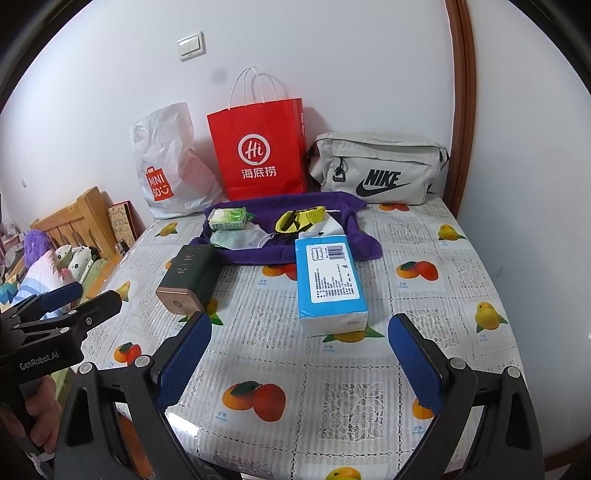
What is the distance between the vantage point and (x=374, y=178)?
521mm

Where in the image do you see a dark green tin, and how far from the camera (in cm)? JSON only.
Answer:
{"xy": [189, 278], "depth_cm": 33.4}

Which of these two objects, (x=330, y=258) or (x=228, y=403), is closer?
(x=228, y=403)

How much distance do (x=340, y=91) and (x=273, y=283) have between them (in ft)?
1.778

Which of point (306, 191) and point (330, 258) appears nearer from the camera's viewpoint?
point (330, 258)

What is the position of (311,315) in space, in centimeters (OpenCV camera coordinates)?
(1.4, 8.0, 27.5)

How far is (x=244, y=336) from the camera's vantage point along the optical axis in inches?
12.47

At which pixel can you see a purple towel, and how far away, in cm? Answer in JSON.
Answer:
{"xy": [351, 218], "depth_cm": 46.5}

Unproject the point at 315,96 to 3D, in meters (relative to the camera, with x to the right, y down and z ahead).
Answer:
(0.043, -0.435, 0.531)

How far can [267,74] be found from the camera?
0.492m

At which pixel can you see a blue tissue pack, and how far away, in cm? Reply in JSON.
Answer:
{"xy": [329, 283], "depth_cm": 30.9}

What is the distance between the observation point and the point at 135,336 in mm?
312

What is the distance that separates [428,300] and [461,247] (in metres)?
0.191

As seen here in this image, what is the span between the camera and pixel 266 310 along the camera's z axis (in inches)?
13.95

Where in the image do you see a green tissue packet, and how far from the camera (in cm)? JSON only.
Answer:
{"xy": [226, 217], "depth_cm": 45.7}

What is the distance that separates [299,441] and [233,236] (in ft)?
1.281

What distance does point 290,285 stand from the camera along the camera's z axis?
15.37 inches

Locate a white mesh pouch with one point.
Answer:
[240, 238]

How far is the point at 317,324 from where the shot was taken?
0.934 feet

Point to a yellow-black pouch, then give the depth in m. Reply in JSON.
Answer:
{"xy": [300, 218], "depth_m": 0.470}

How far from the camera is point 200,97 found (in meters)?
0.532

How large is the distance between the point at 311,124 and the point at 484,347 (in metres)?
0.670

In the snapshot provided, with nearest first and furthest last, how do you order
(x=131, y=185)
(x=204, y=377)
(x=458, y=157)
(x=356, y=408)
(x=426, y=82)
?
(x=356, y=408), (x=204, y=377), (x=426, y=82), (x=458, y=157), (x=131, y=185)
